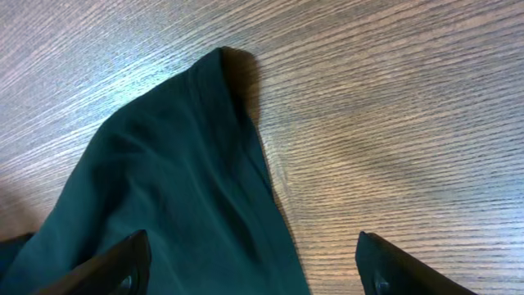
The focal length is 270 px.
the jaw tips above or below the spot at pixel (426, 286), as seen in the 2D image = above
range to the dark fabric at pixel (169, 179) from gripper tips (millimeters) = 117
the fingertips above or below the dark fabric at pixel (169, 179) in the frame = below
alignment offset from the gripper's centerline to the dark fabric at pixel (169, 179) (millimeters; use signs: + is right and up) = -65, -30
